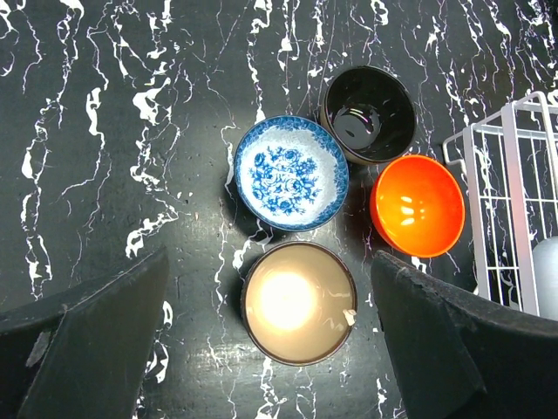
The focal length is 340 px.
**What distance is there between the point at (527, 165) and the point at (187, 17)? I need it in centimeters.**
50.7 cm

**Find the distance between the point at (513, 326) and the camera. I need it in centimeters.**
6.5 cm

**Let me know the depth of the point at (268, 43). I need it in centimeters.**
41.8 cm

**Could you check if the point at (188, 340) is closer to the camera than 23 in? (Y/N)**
Y

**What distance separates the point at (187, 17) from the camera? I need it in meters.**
0.396 m

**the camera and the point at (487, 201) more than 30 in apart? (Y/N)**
N

